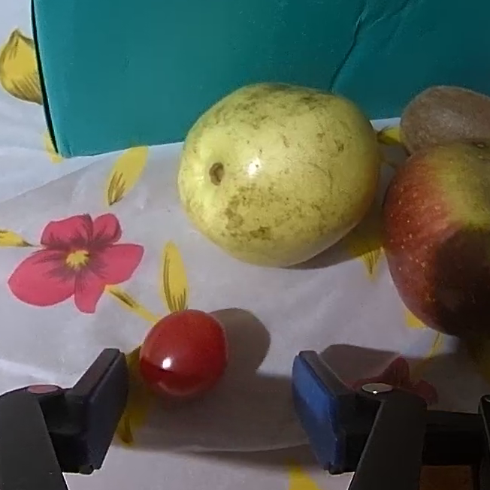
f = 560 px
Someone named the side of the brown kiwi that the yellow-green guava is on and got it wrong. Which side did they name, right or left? right
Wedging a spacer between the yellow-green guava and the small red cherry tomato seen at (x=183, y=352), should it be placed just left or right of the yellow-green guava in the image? left
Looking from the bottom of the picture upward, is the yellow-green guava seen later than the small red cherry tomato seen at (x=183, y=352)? yes
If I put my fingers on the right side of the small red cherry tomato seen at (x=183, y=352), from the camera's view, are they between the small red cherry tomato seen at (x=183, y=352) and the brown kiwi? yes
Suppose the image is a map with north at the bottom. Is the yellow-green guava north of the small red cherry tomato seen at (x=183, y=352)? no
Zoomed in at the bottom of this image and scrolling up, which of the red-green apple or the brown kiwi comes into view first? the red-green apple
